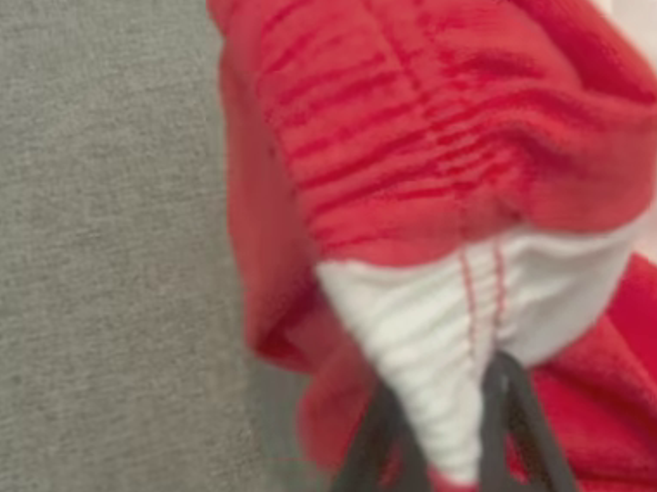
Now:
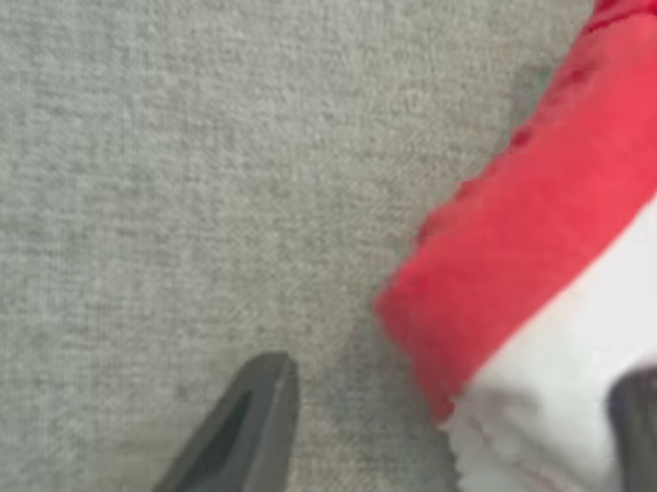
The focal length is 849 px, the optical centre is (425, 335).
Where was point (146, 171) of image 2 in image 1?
out of view
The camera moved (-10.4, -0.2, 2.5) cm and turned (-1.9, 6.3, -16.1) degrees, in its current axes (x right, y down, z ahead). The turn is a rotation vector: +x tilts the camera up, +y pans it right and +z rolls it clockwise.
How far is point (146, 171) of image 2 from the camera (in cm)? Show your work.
In image 1: out of view, so can't triangulate
Depth by eye: about 11.4 cm
